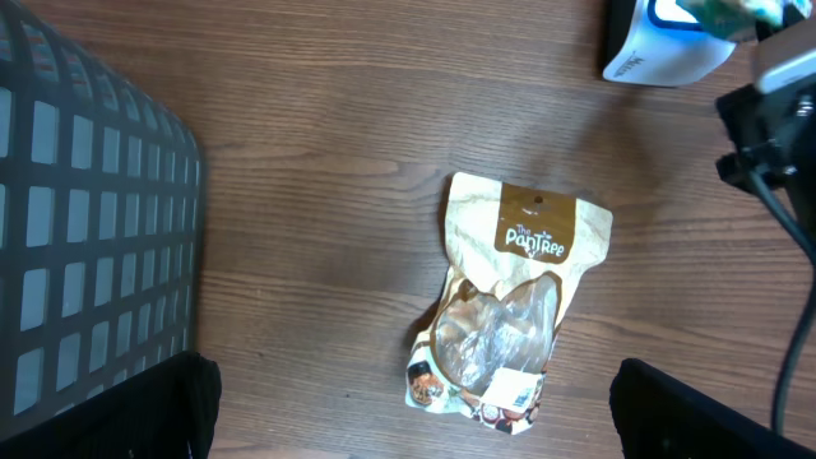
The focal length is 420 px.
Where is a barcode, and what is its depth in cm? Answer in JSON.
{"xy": [525, 394], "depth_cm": 37.3}
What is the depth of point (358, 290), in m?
0.396
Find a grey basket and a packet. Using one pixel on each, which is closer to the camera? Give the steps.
Grey basket: pixel (103, 166), depth ~ 22.4 cm
Packet: pixel (525, 235), depth ~ 35.3 cm
Depths: 22.4 < 35.3
Closer to the camera: grey basket
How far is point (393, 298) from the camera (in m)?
0.396
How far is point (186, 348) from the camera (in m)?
0.379
